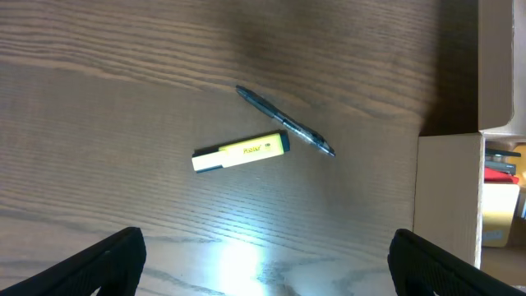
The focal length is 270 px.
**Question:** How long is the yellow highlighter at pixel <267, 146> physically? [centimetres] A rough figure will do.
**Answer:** 12

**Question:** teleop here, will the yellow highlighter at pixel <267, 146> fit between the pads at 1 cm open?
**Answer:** No.

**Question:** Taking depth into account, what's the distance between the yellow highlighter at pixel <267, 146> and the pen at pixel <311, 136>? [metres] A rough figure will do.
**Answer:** 0.05

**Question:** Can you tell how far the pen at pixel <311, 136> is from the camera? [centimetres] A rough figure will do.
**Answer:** 32

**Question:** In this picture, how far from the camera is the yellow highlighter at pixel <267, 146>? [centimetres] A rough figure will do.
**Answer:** 32

